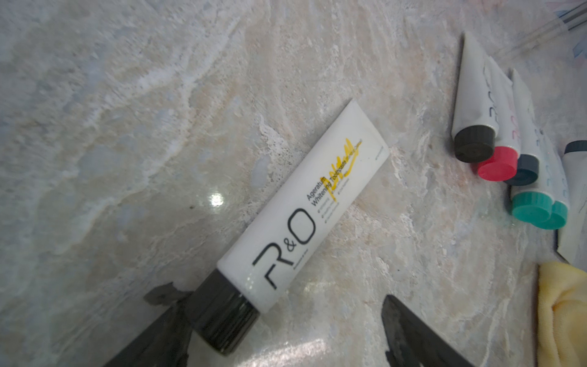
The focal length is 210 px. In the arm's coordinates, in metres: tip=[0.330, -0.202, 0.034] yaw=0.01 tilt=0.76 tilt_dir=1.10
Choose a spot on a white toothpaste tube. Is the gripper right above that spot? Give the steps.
White toothpaste tube: pixel (255, 272)
Going straight down, the gripper lands at: (277, 290)
Error right in the picture ≈ -0.013 m
Error up in the picture ≈ 0.010 m
Picture right, in the arm's axes = (cos(yaw), sin(yaw)) = (cos(0.01), sin(0.01)) = (1.000, 0.010)
Picture up, in the arm's axes = (-sin(yaw), cos(yaw)) = (-0.010, 1.000)
Move = error right * picture right + error up * picture up = -0.013 * (1.000, 0.010) + 0.010 * (-0.010, 1.000) = (-0.013, 0.010) m
Target = tip + move = (0.330, -0.202) + (-0.013, 0.010) = (0.317, -0.192) m
Distance to move = sqrt((-0.013)^2 + 0.010^2) = 0.016 m
Lined up (within 0.02 m)? 0.016 < 0.02, so yes
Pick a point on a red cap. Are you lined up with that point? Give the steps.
Red cap: pixel (498, 168)
Going straight down, the gripper lands at: (277, 290)
Error right in the picture ≈ 0.214 m
Error up in the picture ≈ 0.081 m
Picture right, in the arm's axes = (cos(yaw), sin(yaw)) = (cos(0.01), sin(0.01)) = (1.000, 0.010)
Picture up, in the arm's axes = (-sin(yaw), cos(yaw)) = (-0.010, 1.000)
Move = error right * picture right + error up * picture up = 0.214 * (1.000, 0.010) + 0.081 * (-0.010, 1.000) = (0.213, 0.083) m
Target = tip + move = (0.330, -0.202) + (0.213, 0.083) = (0.543, -0.119) m
Distance to move = sqrt(0.213^2 + 0.083^2) = 0.229 m
Lined up (within 0.02 m)? 0.229 >= 0.02, so no
